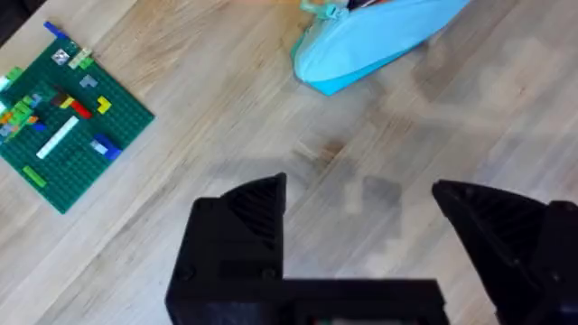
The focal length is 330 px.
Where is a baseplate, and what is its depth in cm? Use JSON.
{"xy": [73, 166], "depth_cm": 39.7}
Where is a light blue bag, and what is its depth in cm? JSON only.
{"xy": [354, 40], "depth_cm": 34.4}
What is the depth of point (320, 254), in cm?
38.6
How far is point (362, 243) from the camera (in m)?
0.387
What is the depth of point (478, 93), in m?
0.406
